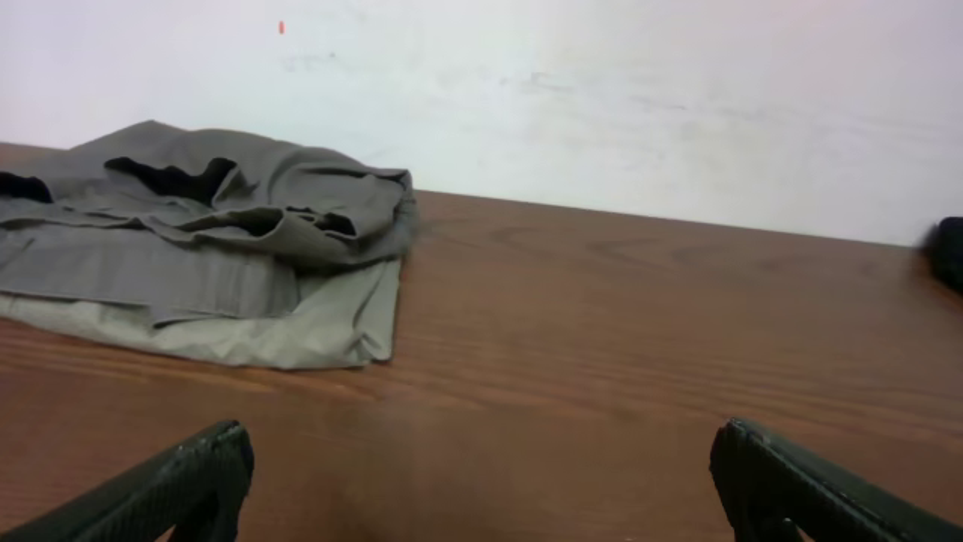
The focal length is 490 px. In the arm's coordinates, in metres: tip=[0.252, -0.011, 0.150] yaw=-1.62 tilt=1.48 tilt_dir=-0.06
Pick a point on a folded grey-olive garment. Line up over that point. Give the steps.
Folded grey-olive garment: pixel (211, 226)
Where the gripper would land: below the picture
Error right in the picture ≈ -0.167 m
Error up in the picture ≈ 0.223 m
Picture right, in the arm's axes = (cos(yaw), sin(yaw)) = (cos(-1.62), sin(-1.62)) = (-0.049, -0.999)
Picture up, in the arm's axes = (-sin(yaw), cos(yaw)) = (0.999, -0.049)
Move = error right * picture right + error up * picture up = -0.167 * (-0.049, -0.999) + 0.223 * (0.999, -0.049) = (0.231, 0.156) m
Goal = tip + move = (0.252, -0.011) + (0.231, 0.156) = (0.483, 0.145) m
Length of the move = sqrt(0.231^2 + 0.156^2) = 0.279 m
Lined up already (within 0.02 m)? 0.279 >= 0.02, so no
